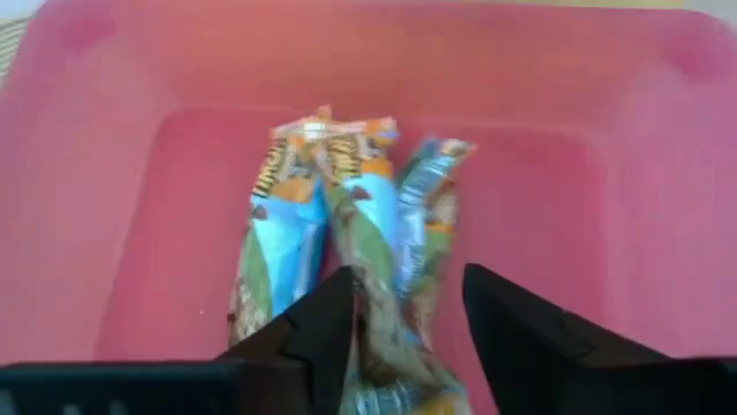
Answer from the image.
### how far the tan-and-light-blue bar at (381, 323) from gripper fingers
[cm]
1.5 cm

